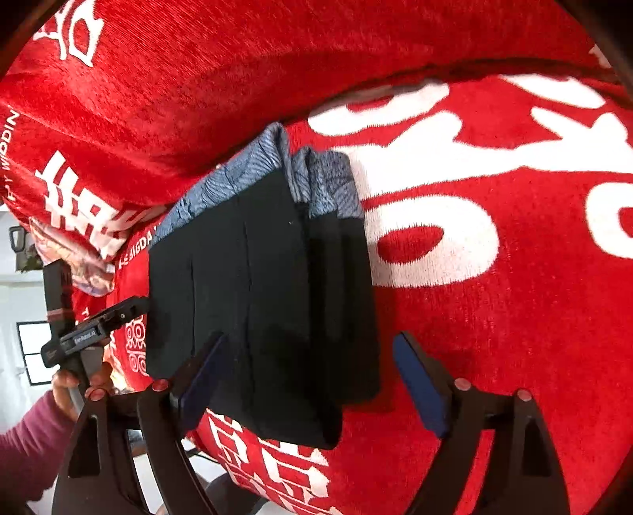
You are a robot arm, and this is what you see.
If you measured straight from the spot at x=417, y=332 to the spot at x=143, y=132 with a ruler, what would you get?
Measured point to point, the spot at x=417, y=332 and the spot at x=143, y=132 are 30.6 cm apart.

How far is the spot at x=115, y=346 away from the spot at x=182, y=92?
From the spot at x=115, y=346 to the spot at x=182, y=92 it is 79.1 cm.

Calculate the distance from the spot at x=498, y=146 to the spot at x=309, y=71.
Measured in 3D, the distance from the spot at x=498, y=146 to the spot at x=309, y=71 is 14.5 cm.

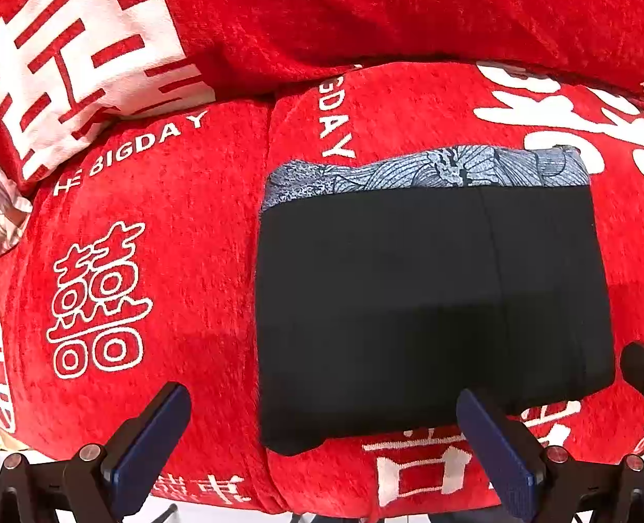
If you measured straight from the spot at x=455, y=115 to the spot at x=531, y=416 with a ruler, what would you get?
Measured point to point, the spot at x=455, y=115 and the spot at x=531, y=416 are 31.1 cm apart.

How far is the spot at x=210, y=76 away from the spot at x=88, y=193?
From the spot at x=210, y=76 to the spot at x=88, y=193 it is 22.7 cm.

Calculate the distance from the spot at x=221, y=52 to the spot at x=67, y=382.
Measured in 3D, the distance from the spot at x=221, y=52 to the spot at x=67, y=382 is 42.4 cm.

